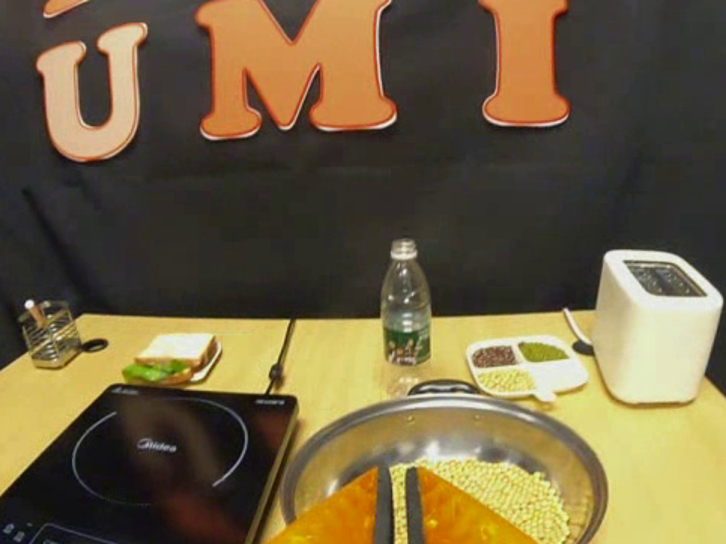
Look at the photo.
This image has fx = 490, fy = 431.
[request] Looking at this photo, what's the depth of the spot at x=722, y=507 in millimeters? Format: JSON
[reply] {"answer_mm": 291}
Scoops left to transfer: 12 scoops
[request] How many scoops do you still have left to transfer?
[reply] 12 scoops left
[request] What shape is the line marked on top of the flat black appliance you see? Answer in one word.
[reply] Circle
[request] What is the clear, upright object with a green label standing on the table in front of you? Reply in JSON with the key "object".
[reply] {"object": "bottle"}
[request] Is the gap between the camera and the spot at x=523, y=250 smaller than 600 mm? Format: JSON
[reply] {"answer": false}
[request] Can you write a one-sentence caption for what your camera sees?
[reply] A gripper reaches over a metal pan of yellowish beans on a wooden table set with kitchen items.
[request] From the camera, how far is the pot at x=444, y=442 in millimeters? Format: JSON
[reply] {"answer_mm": 423}
